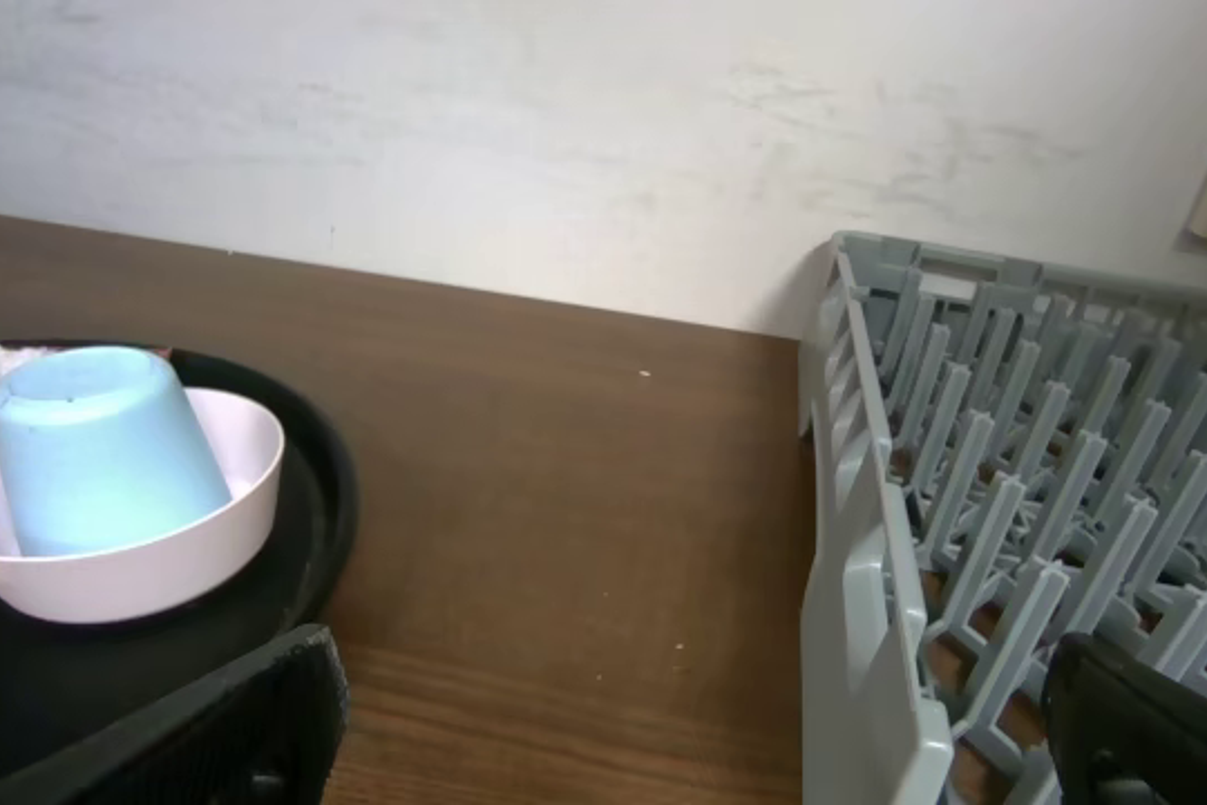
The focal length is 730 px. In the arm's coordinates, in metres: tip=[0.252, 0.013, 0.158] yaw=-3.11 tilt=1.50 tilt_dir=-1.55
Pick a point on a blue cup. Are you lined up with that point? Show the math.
Blue cup: pixel (112, 477)
Where the gripper would land if lowered straight down: below the picture
Error right in the picture ≈ -0.197 m
Error up in the picture ≈ 0.144 m
Picture right, in the arm's axes = (cos(yaw), sin(yaw)) = (cos(-3.11), sin(-3.11)) = (-1.000, -0.032)
Picture up, in the arm's axes = (-sin(yaw), cos(yaw)) = (0.032, -1.000)
Move = error right × picture right + error up × picture up = -0.197 × (-1.000, -0.032) + 0.144 × (0.032, -1.000) = (0.202, -0.138) m
New position = tip + move = (0.252, 0.013) + (0.202, -0.138) = (0.454, -0.125) m
Distance to move = √(0.202² + (-0.138)²) = 0.245 m
Lined up (within 0.02 m)? 0.245 ≥ 0.02, so no
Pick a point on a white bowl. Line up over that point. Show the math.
White bowl: pixel (106, 584)
Where the gripper would land if lowered straight down: below the picture
Error right in the picture ≈ -0.196 m
Error up in the picture ≈ 0.127 m
Picture right, in the arm's axes = (cos(yaw), sin(yaw)) = (cos(-3.11), sin(-3.11)) = (-1.000, -0.032)
Picture up, in the arm's axes = (-sin(yaw), cos(yaw)) = (0.032, -1.000)
Move = error right × picture right + error up × picture up = -0.196 × (-1.000, -0.032) + 0.127 × (0.032, -1.000) = (0.200, -0.121) m
New position = tip + move = (0.252, 0.013) + (0.200, -0.121) = (0.452, -0.108) m
Distance to move = √(0.200² + (-0.121)²) = 0.234 m
Already lined up (within 0.02 m)? 0.234 ≥ 0.02, so no
